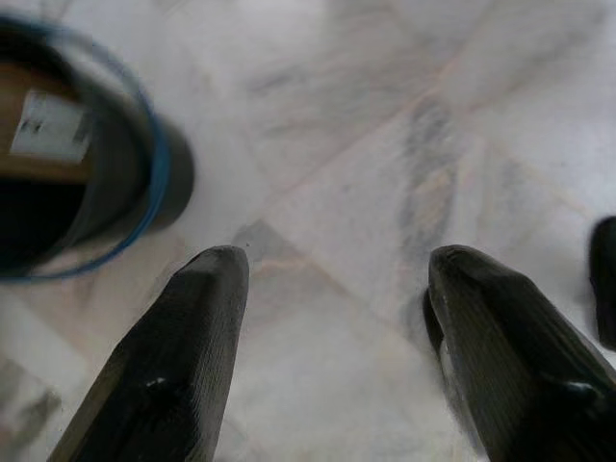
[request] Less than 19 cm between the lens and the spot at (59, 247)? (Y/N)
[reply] N
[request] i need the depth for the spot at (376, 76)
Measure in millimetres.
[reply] approximately 619 mm
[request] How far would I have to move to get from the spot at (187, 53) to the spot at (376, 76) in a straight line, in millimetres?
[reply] approximately 334 mm
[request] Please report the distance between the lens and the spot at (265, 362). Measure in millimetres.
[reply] approximately 695 mm
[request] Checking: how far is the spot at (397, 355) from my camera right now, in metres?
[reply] approximately 0.646 m
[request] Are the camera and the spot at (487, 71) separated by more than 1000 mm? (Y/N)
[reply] N
